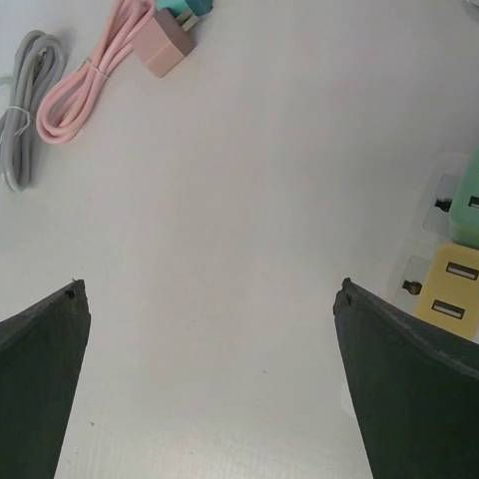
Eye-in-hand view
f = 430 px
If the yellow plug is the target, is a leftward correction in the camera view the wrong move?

Yes

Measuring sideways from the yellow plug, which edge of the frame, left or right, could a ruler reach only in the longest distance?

Left

